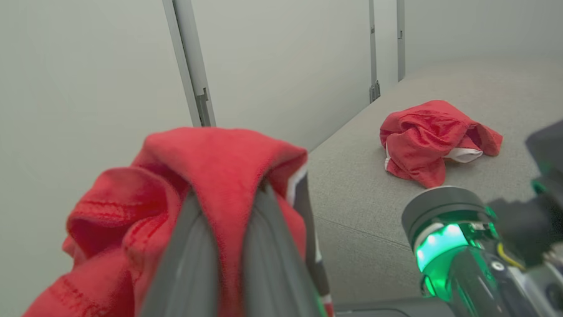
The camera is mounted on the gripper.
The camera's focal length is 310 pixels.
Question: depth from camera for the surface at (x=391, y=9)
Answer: 1.338 meters

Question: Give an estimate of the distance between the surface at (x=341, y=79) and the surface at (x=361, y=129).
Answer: 0.663 meters

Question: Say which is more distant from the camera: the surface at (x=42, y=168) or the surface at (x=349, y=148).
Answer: the surface at (x=349, y=148)

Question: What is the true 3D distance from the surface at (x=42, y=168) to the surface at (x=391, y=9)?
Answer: 1.418 meters

